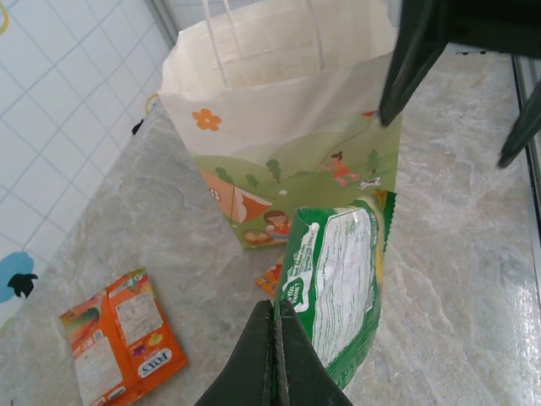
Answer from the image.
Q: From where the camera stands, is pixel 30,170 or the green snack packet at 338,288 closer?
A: the green snack packet at 338,288
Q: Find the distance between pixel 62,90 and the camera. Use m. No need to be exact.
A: 0.59 m
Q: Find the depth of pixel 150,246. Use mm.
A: 534 mm
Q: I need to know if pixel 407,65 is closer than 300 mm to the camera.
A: yep
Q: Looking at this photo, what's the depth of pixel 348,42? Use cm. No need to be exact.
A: 36 cm
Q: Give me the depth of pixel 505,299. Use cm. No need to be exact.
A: 37 cm
